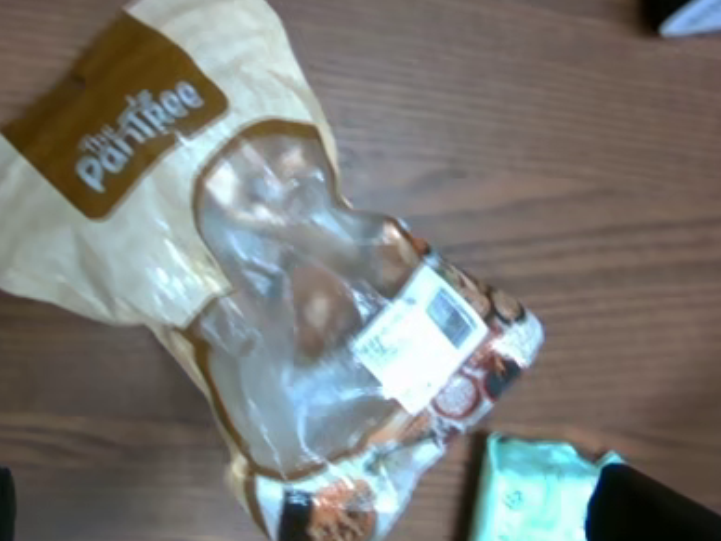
If the camera had to face the packet near (142, 209) squarely, which way would it rotate, right or left?
[A] left
[B] right
Answer:
[A] left
Which side of the packet near (142, 209), right or left in the image, would need padding to protect it from a sideways knock against the barcode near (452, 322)?
[A] left
[B] right
Answer:
[B] right
